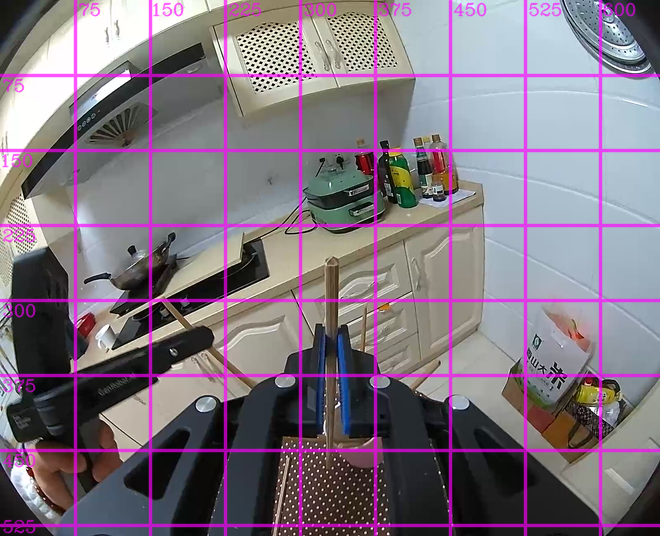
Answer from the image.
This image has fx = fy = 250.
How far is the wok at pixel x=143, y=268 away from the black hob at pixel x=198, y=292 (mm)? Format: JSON {"answer_mm": 253}
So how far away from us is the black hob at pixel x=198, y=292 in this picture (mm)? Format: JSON {"answer_mm": 843}
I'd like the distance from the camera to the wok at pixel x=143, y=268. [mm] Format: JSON {"answer_mm": 775}
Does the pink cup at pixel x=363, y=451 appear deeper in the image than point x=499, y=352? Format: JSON {"answer": false}
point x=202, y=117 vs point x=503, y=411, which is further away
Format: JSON {"answer": "point x=202, y=117"}
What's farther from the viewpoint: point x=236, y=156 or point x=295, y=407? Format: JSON {"answer": "point x=236, y=156"}
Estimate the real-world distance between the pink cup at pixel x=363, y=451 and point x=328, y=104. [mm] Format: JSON {"answer_mm": 1303}
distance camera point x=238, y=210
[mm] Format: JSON {"answer_mm": 1149}
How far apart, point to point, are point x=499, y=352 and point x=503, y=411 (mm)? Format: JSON {"answer_mm": 358}
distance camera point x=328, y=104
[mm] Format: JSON {"answer_mm": 1054}
